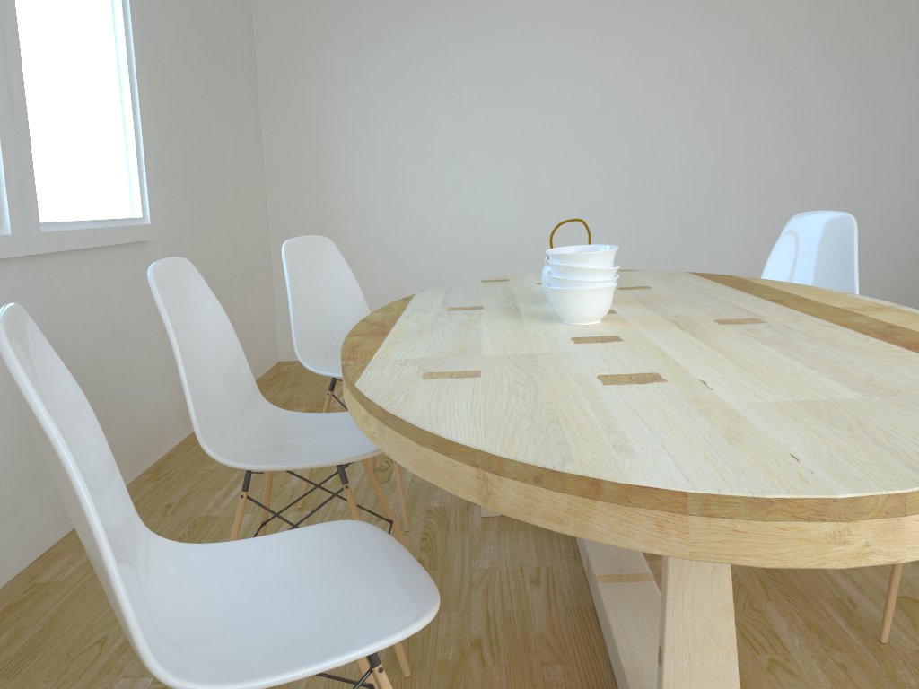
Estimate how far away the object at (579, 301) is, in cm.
168.2
